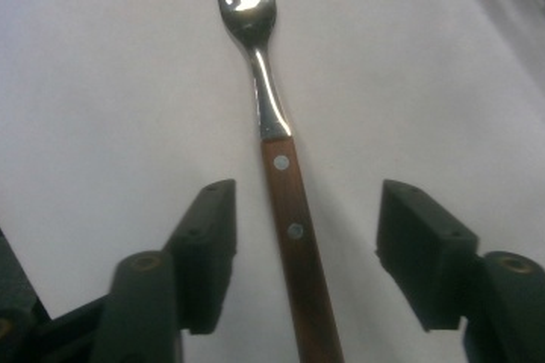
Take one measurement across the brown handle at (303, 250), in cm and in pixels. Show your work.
Physical span: about 1.2 cm
Opposite edges: (282, 255), (317, 248)
Span in pixels = sqrt((317 - 282)^2 + (255 - 248)^2) = 36 px
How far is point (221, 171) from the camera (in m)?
0.138
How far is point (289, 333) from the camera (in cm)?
13.2
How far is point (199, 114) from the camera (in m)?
0.140
